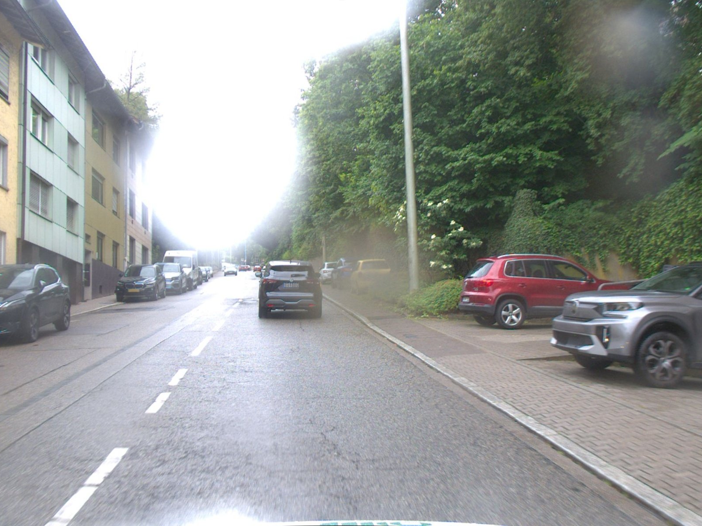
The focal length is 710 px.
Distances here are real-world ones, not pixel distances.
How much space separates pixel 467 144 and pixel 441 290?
180 inches

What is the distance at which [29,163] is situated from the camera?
24.3 meters

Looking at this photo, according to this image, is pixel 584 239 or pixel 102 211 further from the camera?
pixel 102 211

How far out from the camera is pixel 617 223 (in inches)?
793

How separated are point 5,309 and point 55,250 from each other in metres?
13.6

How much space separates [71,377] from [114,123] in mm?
30798

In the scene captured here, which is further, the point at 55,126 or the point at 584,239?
the point at 55,126

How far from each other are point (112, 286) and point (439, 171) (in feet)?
72.3

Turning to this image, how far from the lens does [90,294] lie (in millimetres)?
32862

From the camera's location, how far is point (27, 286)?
14.5 m

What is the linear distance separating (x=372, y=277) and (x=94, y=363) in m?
20.0

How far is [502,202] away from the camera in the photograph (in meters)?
20.4

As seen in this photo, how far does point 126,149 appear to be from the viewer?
4098cm

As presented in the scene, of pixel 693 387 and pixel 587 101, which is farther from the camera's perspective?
pixel 587 101

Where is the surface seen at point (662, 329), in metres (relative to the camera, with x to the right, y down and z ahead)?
(3.87, 0.79, 8.86)

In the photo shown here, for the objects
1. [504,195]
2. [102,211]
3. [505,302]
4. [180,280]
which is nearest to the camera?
[505,302]

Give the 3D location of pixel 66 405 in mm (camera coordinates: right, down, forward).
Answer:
(-3171, 1512, 7836)

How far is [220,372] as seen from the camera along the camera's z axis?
10239mm

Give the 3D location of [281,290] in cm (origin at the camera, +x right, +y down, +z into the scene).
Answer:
(-191, 72, 1943)

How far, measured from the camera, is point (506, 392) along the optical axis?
28.1ft

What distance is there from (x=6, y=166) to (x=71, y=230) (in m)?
7.77

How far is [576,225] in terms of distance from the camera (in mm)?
19964

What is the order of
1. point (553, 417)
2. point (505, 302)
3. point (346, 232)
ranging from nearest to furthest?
point (553, 417), point (505, 302), point (346, 232)
